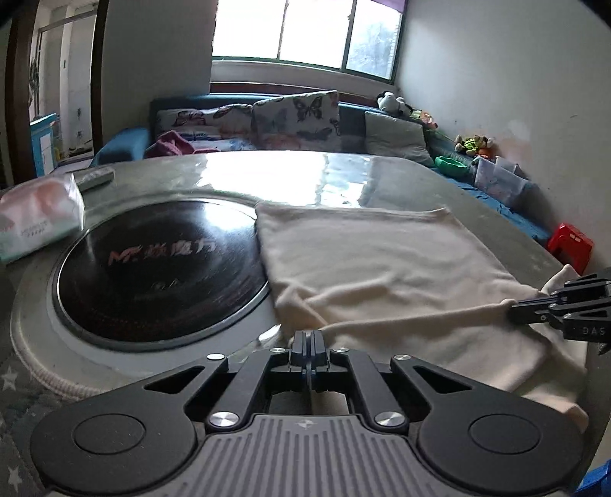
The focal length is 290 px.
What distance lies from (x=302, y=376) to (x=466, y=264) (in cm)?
26.9

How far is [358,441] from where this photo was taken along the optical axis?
5.1 centimetres

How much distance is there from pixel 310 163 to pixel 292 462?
53.6cm

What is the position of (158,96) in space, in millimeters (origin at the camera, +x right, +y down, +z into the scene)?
(-979, -1146, 1419)

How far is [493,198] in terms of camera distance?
5.522ft

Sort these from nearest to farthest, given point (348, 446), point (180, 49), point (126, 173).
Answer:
point (348, 446)
point (126, 173)
point (180, 49)

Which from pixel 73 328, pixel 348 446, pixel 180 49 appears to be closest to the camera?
pixel 348 446

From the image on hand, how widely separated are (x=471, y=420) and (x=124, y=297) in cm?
23.9

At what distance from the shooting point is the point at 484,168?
67.78 inches

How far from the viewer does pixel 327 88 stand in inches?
94.08

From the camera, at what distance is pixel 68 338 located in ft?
0.495

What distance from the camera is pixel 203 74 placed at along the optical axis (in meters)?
1.479

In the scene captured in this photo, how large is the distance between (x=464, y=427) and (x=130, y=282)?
25.2 centimetres

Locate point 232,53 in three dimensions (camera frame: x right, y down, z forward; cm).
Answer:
(-68.2, -198.4, 197.4)

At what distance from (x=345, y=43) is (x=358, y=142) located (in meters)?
1.374

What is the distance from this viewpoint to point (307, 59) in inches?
88.58

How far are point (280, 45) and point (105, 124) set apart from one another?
1.748 metres

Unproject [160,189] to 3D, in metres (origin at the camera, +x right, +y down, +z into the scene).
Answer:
(-0.212, -0.116, 0.359)

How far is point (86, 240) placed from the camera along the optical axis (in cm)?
24.6

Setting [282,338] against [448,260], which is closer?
[282,338]

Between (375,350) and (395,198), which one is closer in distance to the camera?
(375,350)

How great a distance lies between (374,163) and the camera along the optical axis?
2.000 ft

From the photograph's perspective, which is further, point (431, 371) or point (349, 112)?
point (349, 112)
